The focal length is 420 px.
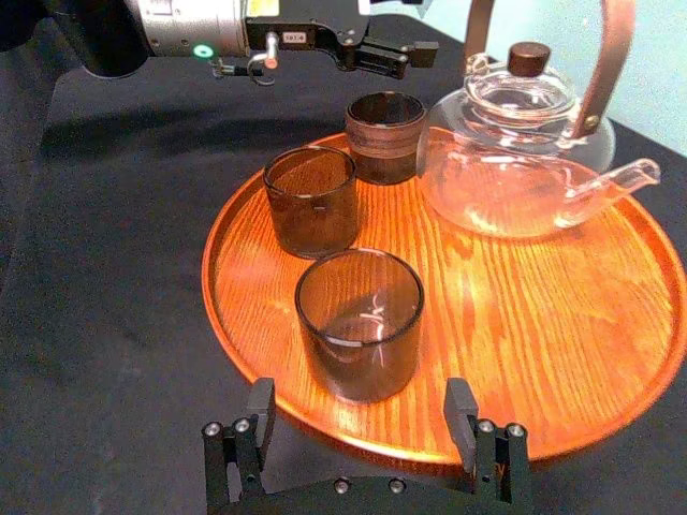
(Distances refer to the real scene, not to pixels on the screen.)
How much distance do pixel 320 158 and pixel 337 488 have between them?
10.20 inches

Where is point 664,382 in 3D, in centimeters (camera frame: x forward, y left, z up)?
(22.1, -16.8, -6.3)

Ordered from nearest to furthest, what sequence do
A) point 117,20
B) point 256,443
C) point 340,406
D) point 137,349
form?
point 256,443
point 340,406
point 137,349
point 117,20

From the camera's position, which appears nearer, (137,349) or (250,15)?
(137,349)

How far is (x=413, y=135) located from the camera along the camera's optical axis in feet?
1.165

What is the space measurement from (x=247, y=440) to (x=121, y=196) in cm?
34.5

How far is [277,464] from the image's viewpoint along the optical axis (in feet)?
0.717

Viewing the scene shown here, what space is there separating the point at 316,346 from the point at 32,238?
315mm

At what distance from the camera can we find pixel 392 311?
0.263 m

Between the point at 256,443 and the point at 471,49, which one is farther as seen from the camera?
the point at 471,49

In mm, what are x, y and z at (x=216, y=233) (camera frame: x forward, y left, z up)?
(337, 103, 25)

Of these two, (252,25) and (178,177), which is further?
(178,177)

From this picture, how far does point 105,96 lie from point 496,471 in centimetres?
67.3

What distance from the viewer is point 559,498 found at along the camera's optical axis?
199 millimetres

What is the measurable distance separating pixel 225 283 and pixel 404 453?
178 millimetres

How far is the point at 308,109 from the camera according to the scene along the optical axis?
0.518m

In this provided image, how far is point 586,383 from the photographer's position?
0.779ft

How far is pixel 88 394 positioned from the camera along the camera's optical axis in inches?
10.07

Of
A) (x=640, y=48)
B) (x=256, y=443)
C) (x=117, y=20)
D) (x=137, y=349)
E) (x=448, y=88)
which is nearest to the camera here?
(x=256, y=443)

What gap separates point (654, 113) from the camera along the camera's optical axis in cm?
43.1

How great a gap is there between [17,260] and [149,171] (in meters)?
0.147

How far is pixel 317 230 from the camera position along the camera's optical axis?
0.306m

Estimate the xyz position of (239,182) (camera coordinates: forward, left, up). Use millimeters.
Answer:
(413, 104, 80)
